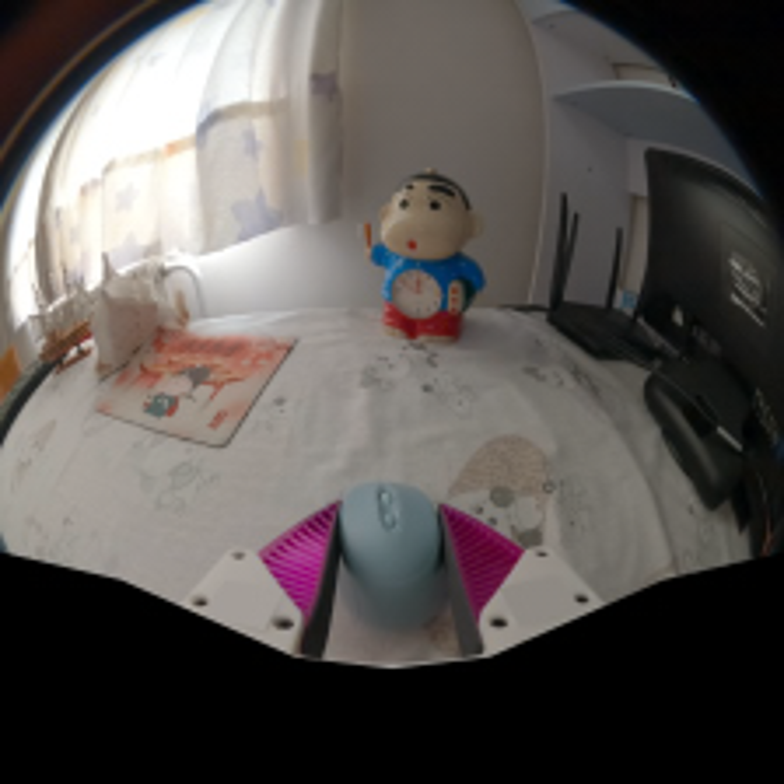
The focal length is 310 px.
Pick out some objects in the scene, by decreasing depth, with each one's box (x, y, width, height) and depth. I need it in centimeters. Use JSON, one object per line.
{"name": "cartoon figure clock", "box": [364, 168, 122, 175], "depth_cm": 34.7}
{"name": "orange mouse pad", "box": [94, 329, 204, 115], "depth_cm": 30.6}

